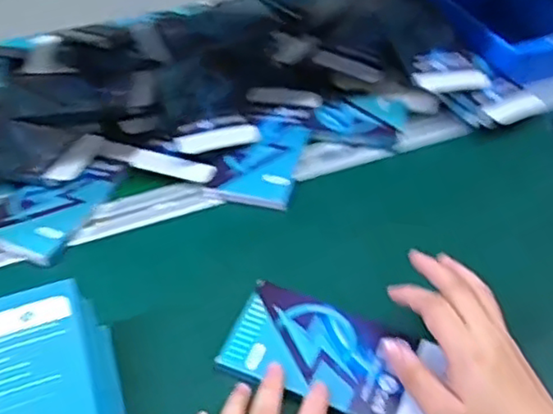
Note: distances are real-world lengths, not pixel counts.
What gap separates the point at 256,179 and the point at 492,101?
264mm

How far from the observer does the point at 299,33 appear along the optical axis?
28.19 inches

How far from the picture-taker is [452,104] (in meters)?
0.655

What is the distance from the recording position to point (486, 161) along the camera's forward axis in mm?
632

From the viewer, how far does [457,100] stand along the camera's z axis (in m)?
0.646

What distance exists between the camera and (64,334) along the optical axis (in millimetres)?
411

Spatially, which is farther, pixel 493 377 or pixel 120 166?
pixel 120 166

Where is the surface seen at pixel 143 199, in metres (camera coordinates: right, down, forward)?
(-0.123, -0.007, 0.594)

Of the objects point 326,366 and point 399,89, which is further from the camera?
point 399,89

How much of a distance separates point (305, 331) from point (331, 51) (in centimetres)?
34.6

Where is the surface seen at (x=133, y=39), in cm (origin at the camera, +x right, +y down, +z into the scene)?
(-16.1, -18.9, 72.3)

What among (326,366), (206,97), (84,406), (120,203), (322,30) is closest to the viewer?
(84,406)

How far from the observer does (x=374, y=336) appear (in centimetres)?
46.7

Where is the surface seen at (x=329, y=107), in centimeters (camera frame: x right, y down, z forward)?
(5.6, -10.4, 66.4)

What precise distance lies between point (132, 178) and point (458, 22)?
0.411 m

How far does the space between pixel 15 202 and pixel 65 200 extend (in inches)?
1.70

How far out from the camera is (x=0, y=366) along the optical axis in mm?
395

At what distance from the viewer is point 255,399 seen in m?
0.423

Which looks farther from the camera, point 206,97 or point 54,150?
point 206,97

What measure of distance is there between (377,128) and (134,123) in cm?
24.5

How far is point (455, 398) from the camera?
396mm

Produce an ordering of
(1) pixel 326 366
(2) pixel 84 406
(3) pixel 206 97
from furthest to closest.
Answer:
(3) pixel 206 97, (1) pixel 326 366, (2) pixel 84 406

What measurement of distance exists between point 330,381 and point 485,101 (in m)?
0.359
